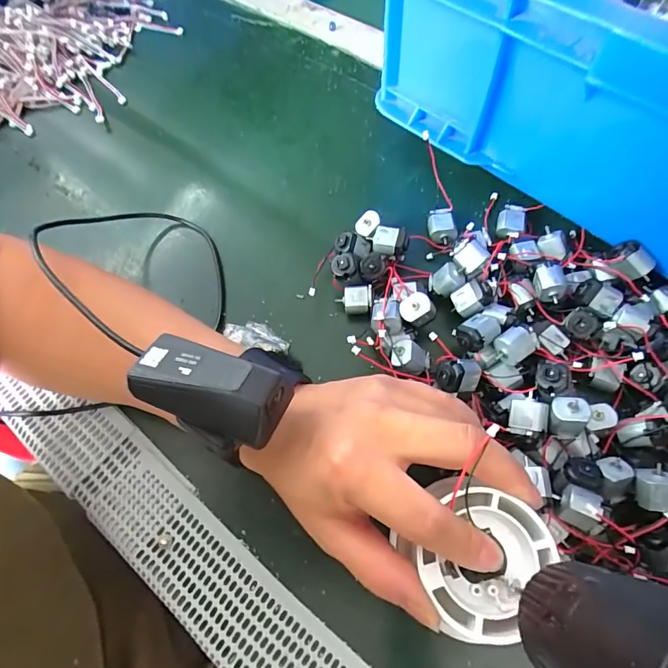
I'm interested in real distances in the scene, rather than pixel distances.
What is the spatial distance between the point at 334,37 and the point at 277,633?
0.512 metres

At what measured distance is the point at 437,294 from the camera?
0.969ft

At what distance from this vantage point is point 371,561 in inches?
6.86

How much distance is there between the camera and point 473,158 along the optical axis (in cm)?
30.9

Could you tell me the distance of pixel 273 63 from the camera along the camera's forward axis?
0.416 meters

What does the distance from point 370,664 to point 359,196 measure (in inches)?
12.46

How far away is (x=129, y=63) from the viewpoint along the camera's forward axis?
440 mm

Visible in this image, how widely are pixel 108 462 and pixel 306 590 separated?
0.483 feet

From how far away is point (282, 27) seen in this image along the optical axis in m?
0.430

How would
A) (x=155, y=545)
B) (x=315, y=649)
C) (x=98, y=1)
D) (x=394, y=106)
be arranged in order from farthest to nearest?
(x=98, y=1) > (x=394, y=106) > (x=155, y=545) > (x=315, y=649)

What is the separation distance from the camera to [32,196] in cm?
38.8

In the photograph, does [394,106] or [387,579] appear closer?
[387,579]

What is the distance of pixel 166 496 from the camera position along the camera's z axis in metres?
0.267

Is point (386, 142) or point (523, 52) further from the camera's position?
point (386, 142)

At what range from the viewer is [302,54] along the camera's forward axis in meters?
0.420

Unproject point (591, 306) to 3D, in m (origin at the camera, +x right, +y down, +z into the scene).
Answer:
(0.159, -0.017, 0.267)

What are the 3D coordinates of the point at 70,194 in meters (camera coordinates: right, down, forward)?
(-0.237, -0.125, 0.388)

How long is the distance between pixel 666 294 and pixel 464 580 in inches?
8.69

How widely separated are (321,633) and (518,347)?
0.194 m

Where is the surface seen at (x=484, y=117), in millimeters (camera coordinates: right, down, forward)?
(100, -144, 287)

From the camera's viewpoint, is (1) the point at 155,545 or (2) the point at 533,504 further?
(1) the point at 155,545

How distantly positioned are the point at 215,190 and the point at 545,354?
0.294 metres

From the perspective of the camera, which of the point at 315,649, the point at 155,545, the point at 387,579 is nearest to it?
the point at 387,579
